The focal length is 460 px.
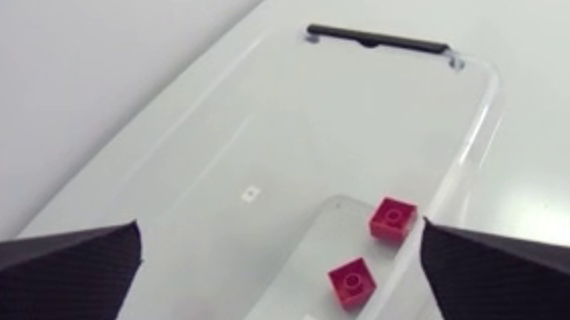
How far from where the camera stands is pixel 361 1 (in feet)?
2.162

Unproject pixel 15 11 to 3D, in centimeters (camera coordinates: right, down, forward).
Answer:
(-33.6, -17.8, 47.4)

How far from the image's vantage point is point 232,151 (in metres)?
0.336

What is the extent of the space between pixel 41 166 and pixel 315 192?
39.7 centimetres

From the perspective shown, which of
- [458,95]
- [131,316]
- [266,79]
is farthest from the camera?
[266,79]

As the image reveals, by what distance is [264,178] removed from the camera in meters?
0.367

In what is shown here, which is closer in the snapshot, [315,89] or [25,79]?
[315,89]

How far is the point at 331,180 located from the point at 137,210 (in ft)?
0.693

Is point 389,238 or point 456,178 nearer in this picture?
point 456,178

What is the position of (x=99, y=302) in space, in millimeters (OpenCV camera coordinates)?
(-39, 31, 89)

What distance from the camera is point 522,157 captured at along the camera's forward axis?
39.7 cm

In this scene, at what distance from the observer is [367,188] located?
438 millimetres

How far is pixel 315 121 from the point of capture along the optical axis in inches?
15.24

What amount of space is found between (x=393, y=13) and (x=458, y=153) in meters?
0.455

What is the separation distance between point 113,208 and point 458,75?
23.0 centimetres

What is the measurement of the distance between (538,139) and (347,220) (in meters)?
0.206

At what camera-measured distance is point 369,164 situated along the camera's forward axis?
1.269 feet

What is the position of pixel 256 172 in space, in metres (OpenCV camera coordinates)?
(-0.022, 0.010, 0.360)

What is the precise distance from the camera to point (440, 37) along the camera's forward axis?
0.548 meters

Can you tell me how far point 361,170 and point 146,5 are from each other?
41.4 cm

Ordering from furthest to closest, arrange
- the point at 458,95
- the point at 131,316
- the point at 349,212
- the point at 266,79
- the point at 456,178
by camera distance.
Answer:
the point at 349,212, the point at 266,79, the point at 131,316, the point at 458,95, the point at 456,178

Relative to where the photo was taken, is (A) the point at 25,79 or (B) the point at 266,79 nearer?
(B) the point at 266,79

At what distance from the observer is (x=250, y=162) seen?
0.353 meters
